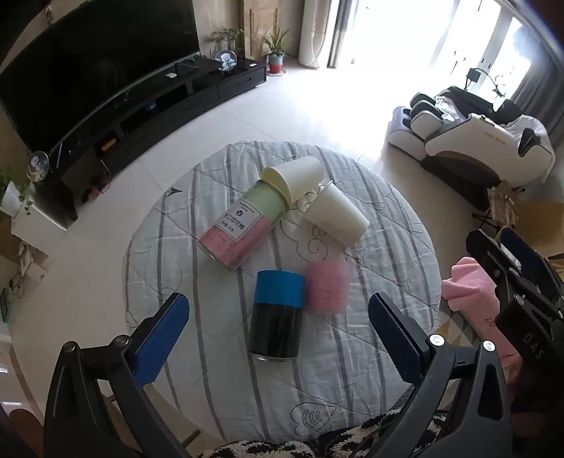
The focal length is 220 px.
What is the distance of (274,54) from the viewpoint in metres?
1.709

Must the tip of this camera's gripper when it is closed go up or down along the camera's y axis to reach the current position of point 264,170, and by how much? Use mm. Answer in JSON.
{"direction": "up", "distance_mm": 134}

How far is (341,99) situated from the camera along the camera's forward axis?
1.757 metres

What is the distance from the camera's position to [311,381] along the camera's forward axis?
0.851 feet

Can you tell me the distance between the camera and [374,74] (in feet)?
7.132

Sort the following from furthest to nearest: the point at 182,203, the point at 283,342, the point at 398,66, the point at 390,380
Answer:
the point at 398,66 → the point at 182,203 → the point at 390,380 → the point at 283,342

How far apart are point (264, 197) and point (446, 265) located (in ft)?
4.687

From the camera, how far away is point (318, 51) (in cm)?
181.8

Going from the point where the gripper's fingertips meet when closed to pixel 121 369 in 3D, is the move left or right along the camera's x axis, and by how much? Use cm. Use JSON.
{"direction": "left", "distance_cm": 5.4}

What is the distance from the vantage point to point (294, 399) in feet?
0.809

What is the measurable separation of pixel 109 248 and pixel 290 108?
5.632 ft

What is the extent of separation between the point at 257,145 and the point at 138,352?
1.428 ft

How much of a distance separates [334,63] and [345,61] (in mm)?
231

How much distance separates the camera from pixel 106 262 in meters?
1.011

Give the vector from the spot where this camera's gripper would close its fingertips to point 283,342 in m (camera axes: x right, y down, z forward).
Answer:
(0.008, 0.097, 0.104)

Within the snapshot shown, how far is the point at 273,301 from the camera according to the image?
0.254m

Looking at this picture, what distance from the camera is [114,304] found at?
92.0cm

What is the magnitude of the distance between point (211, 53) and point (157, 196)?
1407 millimetres

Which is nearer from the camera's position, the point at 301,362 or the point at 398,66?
the point at 301,362

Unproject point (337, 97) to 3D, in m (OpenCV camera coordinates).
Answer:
(0.591, -1.317, 1.768)

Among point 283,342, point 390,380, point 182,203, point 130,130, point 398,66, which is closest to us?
point 283,342

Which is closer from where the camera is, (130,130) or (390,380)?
(390,380)

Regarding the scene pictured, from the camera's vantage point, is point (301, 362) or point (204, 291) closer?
point (301, 362)

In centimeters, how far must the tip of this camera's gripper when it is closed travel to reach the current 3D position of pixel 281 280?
13.6

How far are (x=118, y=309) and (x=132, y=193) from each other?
75.4 centimetres

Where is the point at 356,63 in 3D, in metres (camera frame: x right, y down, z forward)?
(1.149, -2.427, 2.282)

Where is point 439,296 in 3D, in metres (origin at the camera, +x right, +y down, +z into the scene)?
(0.315, 0.125, 0.320)
